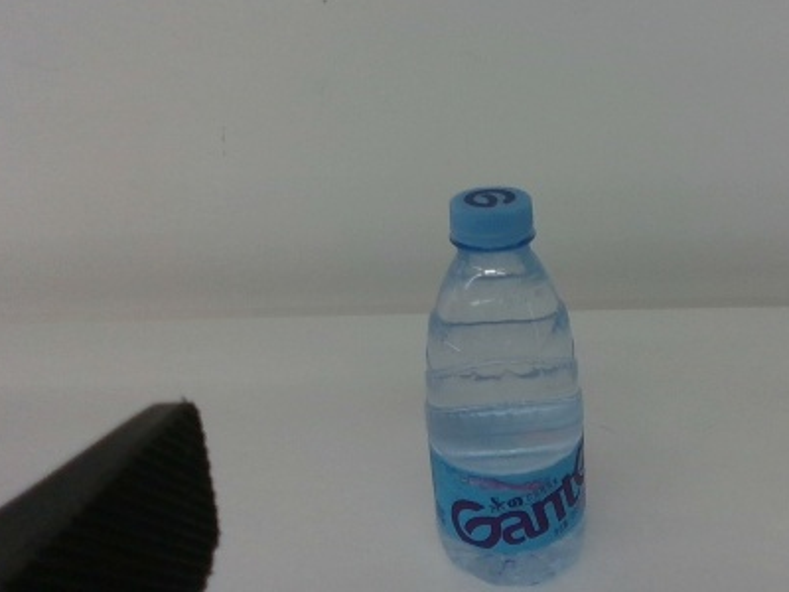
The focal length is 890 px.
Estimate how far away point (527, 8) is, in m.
0.58
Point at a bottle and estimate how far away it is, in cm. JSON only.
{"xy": [503, 391], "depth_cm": 33.5}
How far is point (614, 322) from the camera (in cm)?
58.1
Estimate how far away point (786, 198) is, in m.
0.63
